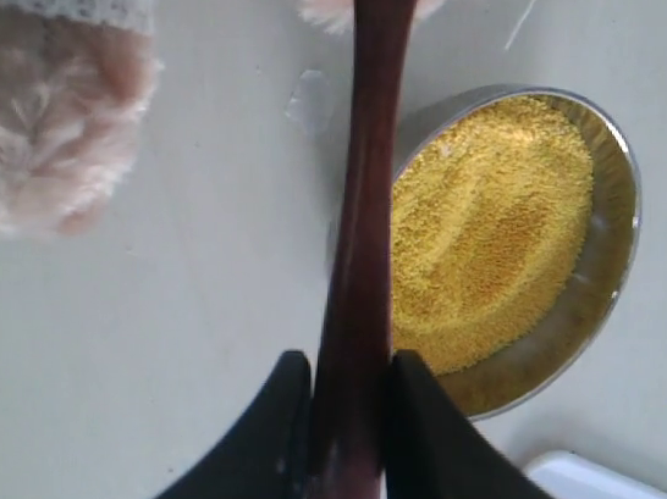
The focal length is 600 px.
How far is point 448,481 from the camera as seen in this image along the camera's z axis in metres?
0.074

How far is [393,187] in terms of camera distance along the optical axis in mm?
215

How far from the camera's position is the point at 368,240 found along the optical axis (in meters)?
0.108

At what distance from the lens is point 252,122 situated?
23.7 centimetres

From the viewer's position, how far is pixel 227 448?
83 millimetres

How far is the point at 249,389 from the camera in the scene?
11.09 inches

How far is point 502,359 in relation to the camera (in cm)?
28.2

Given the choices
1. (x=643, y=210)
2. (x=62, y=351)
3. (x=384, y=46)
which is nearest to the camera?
(x=384, y=46)

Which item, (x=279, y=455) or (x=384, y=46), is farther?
(x=384, y=46)

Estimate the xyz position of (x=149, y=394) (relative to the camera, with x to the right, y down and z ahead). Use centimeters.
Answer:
(-7.8, 6.2, 26.1)

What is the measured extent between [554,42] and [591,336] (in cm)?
13.8

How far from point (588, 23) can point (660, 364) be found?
0.251m

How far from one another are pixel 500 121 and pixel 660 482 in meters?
0.390

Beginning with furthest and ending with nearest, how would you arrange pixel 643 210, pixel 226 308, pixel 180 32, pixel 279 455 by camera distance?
1. pixel 643 210
2. pixel 226 308
3. pixel 180 32
4. pixel 279 455

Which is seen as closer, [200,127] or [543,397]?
[200,127]

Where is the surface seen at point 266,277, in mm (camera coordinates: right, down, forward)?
(-29, 12, 264)

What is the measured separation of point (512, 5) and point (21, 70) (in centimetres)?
21.8

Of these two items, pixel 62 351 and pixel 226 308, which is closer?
pixel 62 351

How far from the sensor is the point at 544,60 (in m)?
0.282

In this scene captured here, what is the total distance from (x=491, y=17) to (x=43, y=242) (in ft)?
0.671

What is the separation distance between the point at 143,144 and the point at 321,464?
156 millimetres

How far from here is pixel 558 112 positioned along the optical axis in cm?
23.7

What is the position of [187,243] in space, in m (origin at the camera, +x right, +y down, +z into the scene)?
(-0.059, -0.003, 0.244)
